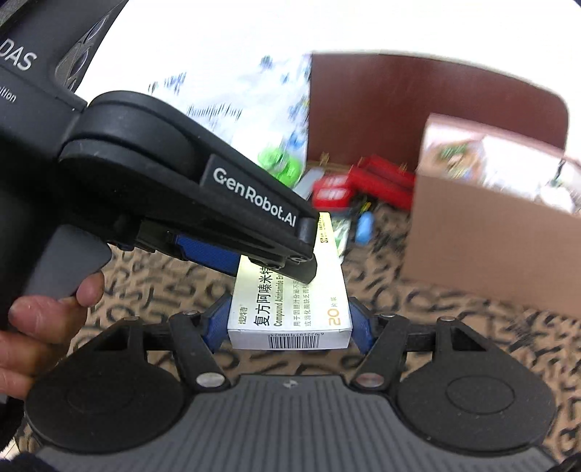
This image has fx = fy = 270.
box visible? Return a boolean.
true
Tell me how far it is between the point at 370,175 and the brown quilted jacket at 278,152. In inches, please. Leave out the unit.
brown quilted jacket not found
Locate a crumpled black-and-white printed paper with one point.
no crumpled black-and-white printed paper in this image
